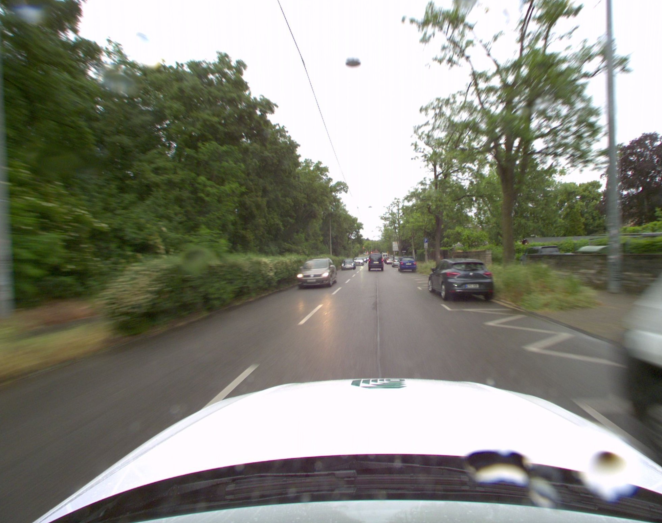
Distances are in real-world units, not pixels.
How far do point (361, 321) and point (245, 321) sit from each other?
3023mm

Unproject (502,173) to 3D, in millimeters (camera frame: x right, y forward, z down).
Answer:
(6660, 11861, -3377)

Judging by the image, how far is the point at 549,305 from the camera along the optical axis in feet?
26.6

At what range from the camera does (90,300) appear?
13519mm

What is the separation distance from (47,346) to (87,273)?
10496mm

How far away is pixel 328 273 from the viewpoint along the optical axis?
18.0m

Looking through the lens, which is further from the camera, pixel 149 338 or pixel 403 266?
pixel 403 266

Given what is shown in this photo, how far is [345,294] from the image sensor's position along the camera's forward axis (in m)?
13.3

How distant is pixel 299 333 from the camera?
6.81 metres

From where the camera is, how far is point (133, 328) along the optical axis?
769 cm

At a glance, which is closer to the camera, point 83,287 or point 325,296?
point 325,296

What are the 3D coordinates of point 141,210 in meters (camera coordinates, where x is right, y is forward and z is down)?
(-9.88, 19.00, -2.72)

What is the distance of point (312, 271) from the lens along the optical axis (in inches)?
703

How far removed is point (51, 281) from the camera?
13.1 metres

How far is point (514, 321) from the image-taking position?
7.21m

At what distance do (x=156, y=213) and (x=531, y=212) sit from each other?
3734 centimetres

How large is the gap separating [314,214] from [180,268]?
4507 centimetres

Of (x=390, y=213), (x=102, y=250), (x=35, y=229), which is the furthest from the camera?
(x=390, y=213)

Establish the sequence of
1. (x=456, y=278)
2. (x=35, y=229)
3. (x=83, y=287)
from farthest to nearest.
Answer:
(x=83, y=287), (x=35, y=229), (x=456, y=278)

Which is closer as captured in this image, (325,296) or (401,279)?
(325,296)

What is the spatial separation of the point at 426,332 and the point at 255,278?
9043 millimetres

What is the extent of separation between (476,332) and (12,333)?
768cm

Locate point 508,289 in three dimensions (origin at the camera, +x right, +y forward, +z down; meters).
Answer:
(5.84, 10.04, 0.90)
